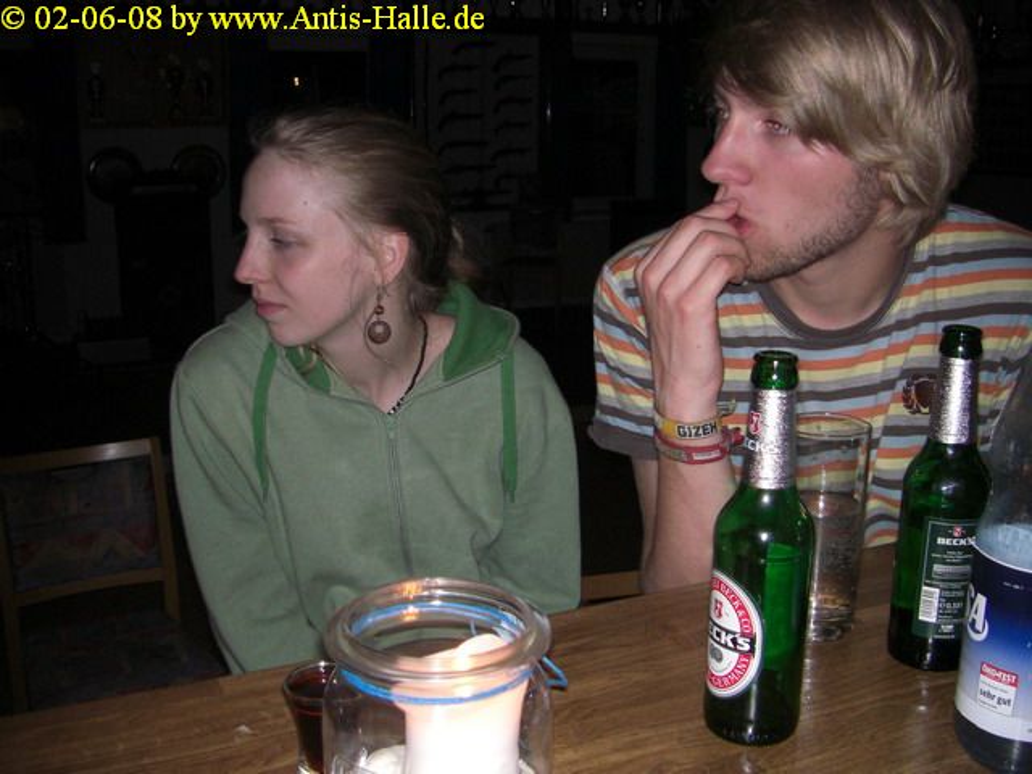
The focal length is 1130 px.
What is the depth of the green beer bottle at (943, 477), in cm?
79.3
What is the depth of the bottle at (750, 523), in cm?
69.2
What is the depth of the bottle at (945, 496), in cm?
79.3
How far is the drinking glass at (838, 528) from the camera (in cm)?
84.7
